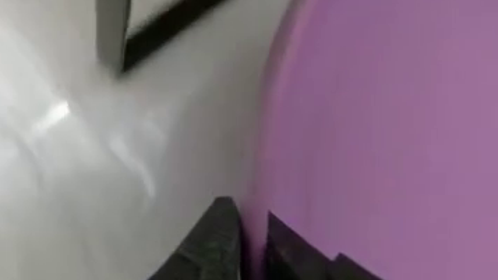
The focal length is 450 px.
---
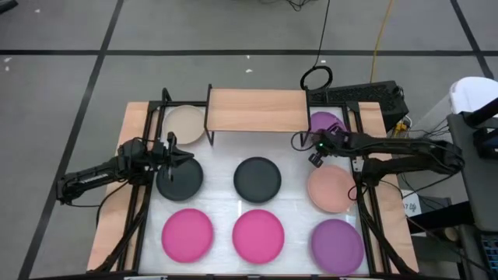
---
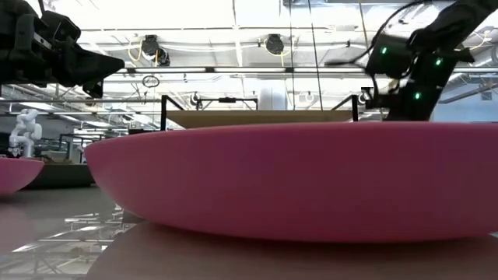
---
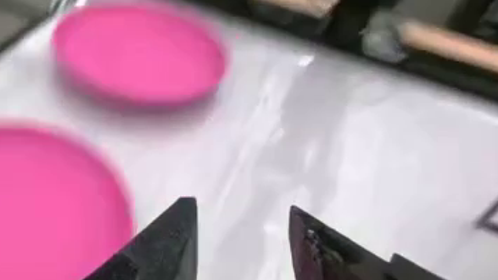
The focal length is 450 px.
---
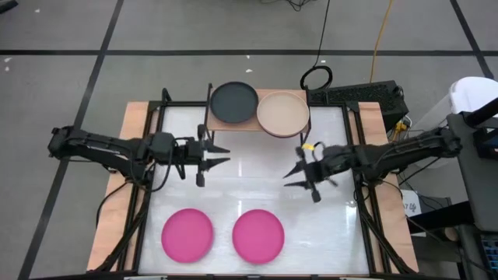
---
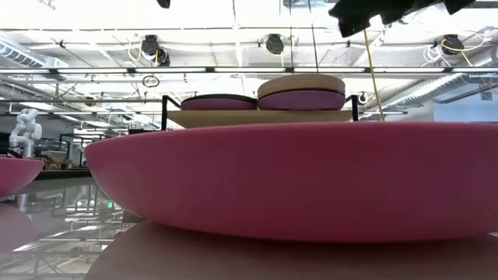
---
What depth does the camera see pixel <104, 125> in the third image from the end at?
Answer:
41.5cm
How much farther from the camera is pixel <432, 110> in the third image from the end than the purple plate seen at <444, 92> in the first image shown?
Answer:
43.0cm
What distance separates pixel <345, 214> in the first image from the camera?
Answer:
13.2cm
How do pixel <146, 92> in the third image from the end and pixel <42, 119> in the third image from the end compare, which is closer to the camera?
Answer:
pixel <42, 119> in the third image from the end
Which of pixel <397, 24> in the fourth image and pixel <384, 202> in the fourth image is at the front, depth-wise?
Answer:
pixel <384, 202> in the fourth image
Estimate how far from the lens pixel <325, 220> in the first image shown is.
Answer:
12.7cm
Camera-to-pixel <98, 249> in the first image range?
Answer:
13.9cm
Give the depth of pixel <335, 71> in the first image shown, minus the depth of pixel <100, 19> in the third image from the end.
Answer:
-38.8cm
